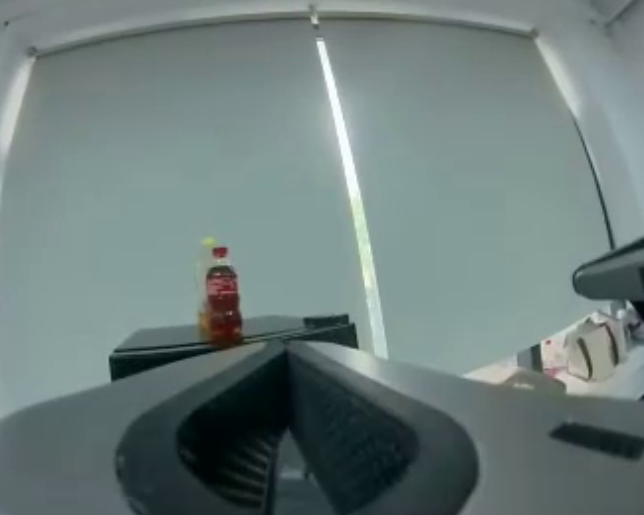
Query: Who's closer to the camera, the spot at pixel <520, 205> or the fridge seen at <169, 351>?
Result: fridge seen at <169, 351>
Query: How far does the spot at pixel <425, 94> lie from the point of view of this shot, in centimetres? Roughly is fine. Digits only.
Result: 143
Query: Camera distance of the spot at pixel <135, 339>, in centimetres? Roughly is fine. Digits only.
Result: 51
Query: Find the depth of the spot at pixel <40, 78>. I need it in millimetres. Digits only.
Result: 1048
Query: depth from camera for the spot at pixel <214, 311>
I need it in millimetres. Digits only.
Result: 532
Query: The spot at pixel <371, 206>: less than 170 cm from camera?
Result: yes
